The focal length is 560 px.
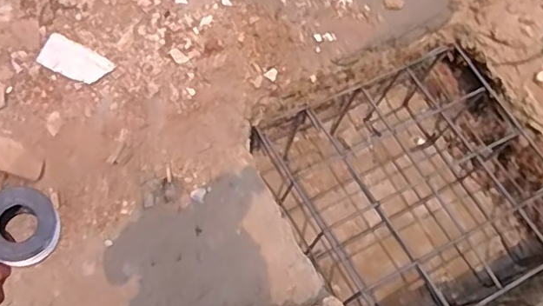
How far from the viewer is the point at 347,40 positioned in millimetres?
2290

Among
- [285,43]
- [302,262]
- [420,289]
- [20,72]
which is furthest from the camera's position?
[420,289]

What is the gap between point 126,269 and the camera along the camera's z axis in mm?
1688

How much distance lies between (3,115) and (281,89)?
3.322 feet

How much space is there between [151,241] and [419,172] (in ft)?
4.899

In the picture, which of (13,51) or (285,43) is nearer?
(13,51)

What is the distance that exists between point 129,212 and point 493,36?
162.8 centimetres

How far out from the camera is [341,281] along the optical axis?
8.069 ft

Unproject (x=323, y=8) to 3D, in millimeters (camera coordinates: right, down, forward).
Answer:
(209, -594, 2337)

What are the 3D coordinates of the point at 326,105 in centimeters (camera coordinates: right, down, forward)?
(24.7, -21.6, 260.7)

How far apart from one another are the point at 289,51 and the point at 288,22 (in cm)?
12.3

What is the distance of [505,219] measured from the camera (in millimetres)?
2714

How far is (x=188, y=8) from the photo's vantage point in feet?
6.391

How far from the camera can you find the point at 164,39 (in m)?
1.872

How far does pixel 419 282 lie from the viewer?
249.3 centimetres

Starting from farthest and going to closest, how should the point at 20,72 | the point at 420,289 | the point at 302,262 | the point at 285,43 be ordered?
the point at 420,289 → the point at 285,43 → the point at 302,262 → the point at 20,72

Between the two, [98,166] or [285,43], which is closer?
[98,166]

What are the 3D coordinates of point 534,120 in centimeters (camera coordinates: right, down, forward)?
(100.5, -12.3, 226.8)

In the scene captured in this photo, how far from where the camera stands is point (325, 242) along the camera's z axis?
243.4 cm

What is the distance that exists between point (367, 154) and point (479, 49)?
65.5 cm

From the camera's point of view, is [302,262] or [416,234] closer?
[302,262]

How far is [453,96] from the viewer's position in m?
2.757

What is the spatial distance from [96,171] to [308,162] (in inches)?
44.24
